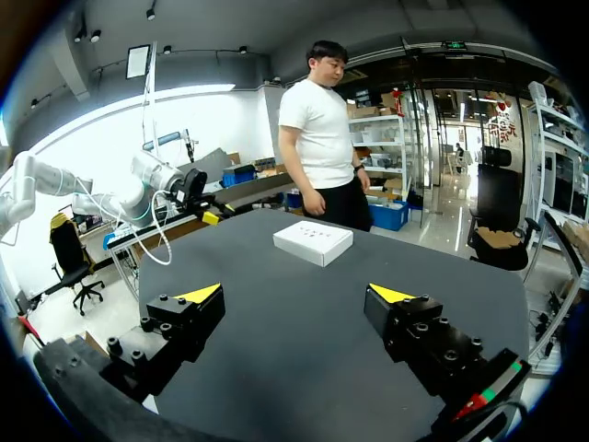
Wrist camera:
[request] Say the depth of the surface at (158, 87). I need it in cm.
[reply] About 201.0 cm.
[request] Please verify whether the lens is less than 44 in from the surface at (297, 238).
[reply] yes
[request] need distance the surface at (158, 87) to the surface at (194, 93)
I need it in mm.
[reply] Estimated: 796 mm.
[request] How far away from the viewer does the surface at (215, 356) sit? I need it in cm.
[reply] The camera is 24.5 cm from the surface at (215, 356).
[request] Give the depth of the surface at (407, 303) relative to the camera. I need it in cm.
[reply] Maybe 7.1 cm.
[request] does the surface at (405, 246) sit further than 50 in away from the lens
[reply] no
